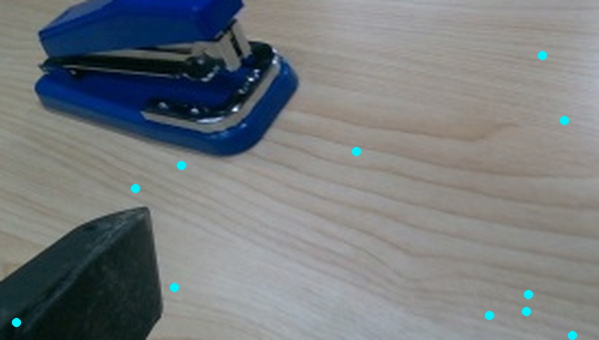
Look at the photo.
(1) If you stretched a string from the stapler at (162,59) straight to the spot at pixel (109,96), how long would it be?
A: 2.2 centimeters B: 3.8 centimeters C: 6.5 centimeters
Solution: B
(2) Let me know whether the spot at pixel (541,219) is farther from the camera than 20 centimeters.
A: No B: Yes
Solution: A
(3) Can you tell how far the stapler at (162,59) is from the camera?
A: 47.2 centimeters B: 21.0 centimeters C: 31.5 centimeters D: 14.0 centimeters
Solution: B
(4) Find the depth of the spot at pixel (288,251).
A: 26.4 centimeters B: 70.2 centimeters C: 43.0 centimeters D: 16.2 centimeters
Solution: D
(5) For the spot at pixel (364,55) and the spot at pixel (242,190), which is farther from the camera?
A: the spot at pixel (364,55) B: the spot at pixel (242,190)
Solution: A
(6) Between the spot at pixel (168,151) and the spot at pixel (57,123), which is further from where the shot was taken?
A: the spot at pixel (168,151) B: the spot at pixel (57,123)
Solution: B
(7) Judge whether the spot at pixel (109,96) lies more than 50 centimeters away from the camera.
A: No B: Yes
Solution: A
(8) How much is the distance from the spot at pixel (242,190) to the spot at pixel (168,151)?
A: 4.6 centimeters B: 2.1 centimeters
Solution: A
